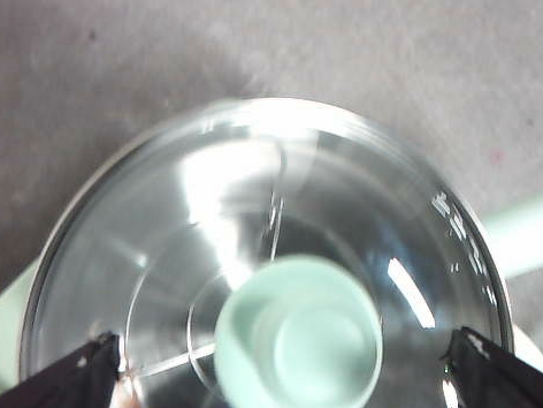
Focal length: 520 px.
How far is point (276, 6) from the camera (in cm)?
34.3
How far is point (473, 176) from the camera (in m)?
0.353
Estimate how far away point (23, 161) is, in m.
0.297
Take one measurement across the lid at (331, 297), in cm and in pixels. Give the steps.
Actual size ≈ 15.3 cm
Edge pixels: (31, 296), (505, 298)
Apparent size = √((505 - 31)² + (298 - 296)²) = 474 px
